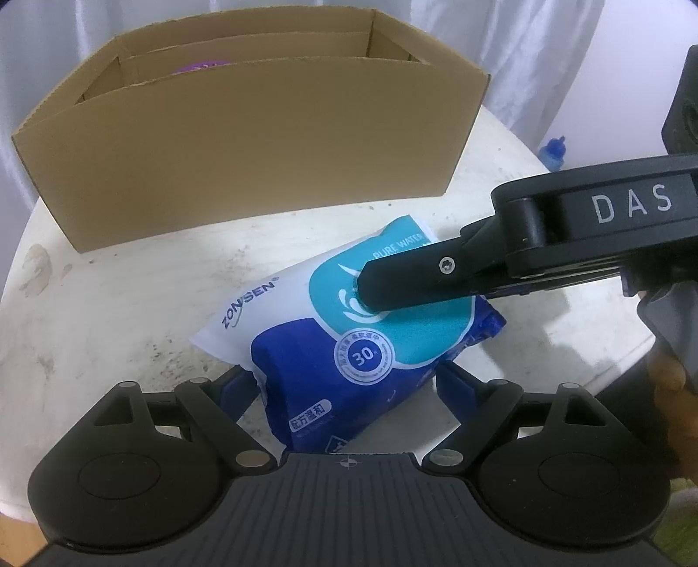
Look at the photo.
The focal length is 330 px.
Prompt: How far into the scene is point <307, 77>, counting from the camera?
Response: Depth: 0.128 metres.

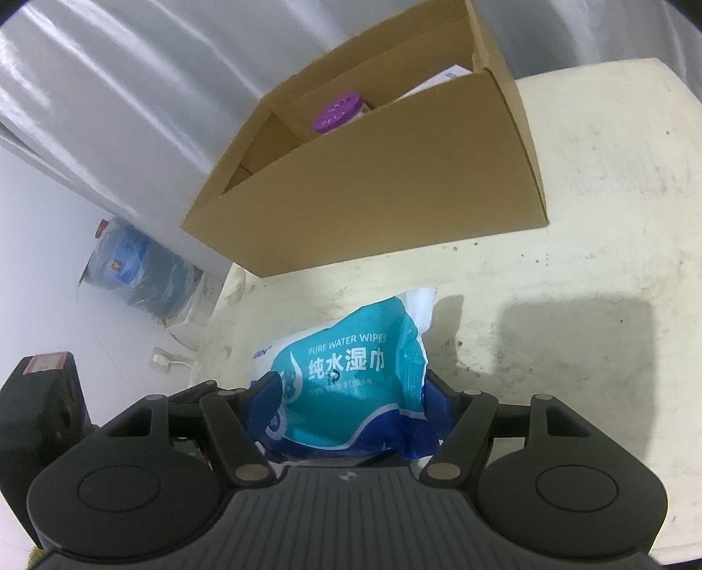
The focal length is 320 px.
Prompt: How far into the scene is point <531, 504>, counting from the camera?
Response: Depth: 0.042 metres.

